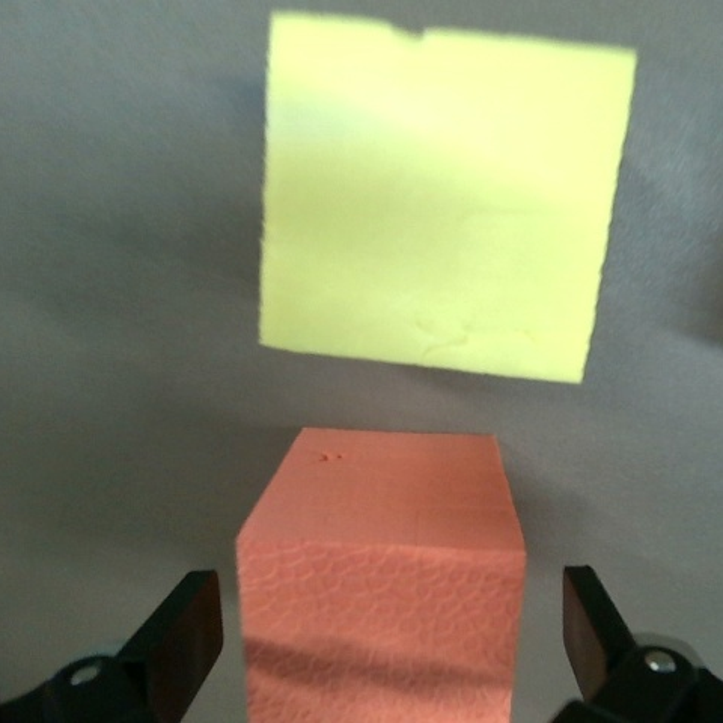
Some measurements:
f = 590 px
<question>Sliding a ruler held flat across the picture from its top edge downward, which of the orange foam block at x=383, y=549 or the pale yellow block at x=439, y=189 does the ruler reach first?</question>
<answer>The pale yellow block.</answer>
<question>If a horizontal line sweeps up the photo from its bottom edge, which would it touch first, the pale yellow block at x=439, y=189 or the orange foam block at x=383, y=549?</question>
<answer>The orange foam block.</answer>
